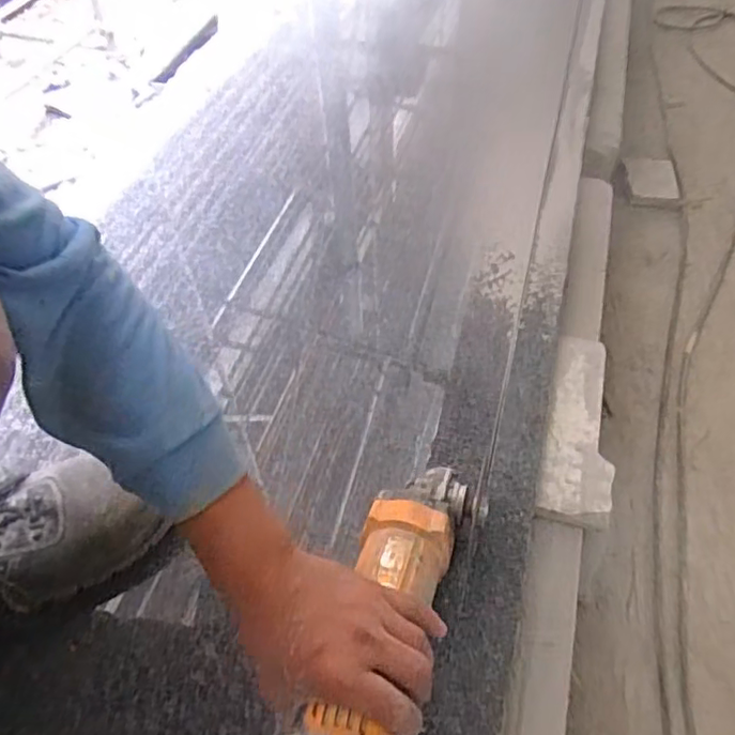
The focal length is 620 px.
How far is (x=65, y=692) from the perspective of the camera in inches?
20.89

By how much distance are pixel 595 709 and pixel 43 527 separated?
57.7 cm

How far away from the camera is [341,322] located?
0.77 meters

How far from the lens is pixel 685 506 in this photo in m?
0.81

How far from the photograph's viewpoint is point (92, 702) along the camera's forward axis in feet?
1.74

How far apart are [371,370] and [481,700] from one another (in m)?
0.35

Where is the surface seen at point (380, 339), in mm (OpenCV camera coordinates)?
(17, -35, 750)

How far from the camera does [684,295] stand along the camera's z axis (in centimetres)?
102.2

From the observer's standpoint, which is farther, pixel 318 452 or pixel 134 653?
pixel 318 452

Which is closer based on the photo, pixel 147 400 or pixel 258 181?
pixel 147 400

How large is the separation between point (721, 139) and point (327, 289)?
3.561 feet

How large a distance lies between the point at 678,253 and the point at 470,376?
2.045 feet

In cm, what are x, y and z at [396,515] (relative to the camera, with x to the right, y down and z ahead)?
(2.4, 11.8, 50.8)

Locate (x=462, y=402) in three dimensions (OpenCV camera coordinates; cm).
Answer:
(10.7, 3.8, 68.7)

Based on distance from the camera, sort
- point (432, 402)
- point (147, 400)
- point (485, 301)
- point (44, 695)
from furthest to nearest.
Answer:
point (485, 301) > point (432, 402) > point (44, 695) > point (147, 400)

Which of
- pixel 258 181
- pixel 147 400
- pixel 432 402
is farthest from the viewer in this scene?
pixel 258 181

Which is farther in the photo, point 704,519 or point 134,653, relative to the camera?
point 704,519

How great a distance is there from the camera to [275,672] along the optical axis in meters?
0.39

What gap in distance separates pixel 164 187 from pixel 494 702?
0.79 meters

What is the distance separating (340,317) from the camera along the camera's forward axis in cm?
77.3

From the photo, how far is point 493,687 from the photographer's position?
51.6 centimetres

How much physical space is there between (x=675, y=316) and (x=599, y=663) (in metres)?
0.57

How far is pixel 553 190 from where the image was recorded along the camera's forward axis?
907mm
